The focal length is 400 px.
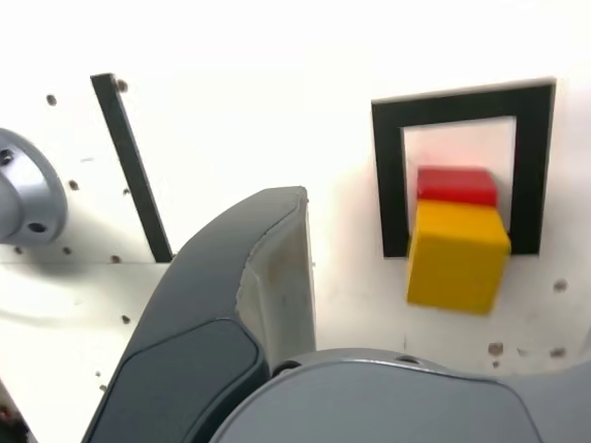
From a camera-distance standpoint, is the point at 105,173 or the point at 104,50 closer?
the point at 104,50

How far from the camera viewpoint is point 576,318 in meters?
0.26

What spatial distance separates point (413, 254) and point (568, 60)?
13.1cm

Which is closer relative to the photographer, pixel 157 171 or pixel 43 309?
pixel 157 171

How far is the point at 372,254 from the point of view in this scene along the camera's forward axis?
0.929 feet

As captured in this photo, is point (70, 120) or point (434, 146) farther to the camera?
point (70, 120)

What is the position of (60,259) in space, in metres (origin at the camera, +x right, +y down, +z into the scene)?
(-0.215, 0.035, 0.370)

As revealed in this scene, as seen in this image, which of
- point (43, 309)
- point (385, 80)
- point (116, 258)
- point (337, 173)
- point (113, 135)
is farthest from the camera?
point (43, 309)

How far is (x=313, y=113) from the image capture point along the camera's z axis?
253 mm

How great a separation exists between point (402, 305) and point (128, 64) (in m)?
0.25

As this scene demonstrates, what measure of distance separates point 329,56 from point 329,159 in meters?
0.06

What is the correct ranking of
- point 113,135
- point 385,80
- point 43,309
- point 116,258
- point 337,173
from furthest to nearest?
point 43,309 → point 116,258 → point 113,135 → point 337,173 → point 385,80

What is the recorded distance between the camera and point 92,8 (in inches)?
10.35

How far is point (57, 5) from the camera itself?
0.27 m

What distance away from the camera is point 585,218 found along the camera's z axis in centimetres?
23.5

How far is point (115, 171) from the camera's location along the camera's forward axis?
312mm

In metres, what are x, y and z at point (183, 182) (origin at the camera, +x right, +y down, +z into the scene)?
(-0.083, -0.029, 0.299)

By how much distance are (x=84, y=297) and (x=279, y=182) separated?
23.9 cm

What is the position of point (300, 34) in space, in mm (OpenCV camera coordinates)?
(3, -109, 236)

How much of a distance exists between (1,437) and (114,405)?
1.62m

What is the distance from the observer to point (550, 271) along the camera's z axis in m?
0.25

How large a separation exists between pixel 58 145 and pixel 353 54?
0.24 metres

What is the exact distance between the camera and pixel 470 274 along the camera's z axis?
189 millimetres
